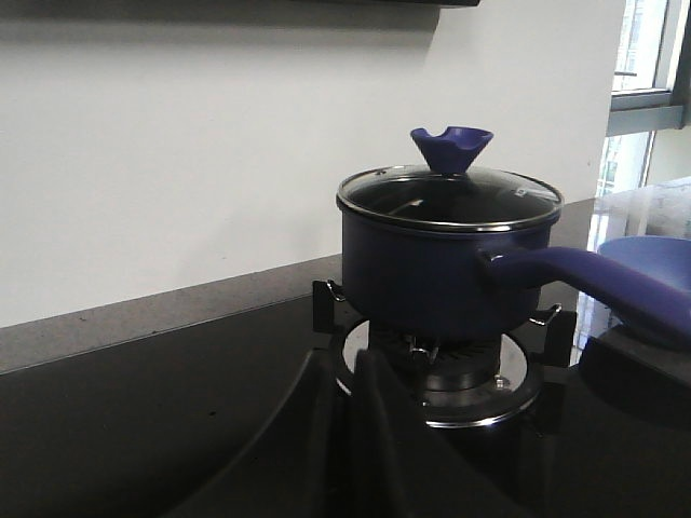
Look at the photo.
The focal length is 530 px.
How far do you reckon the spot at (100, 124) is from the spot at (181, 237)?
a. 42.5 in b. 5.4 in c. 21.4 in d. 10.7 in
b
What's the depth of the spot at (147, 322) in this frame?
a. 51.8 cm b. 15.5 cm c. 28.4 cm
a
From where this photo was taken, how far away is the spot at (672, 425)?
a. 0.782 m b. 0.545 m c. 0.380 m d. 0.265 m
c
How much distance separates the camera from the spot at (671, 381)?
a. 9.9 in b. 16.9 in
b
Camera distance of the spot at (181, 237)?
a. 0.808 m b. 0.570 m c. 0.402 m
b
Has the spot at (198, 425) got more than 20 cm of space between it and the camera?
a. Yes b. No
a
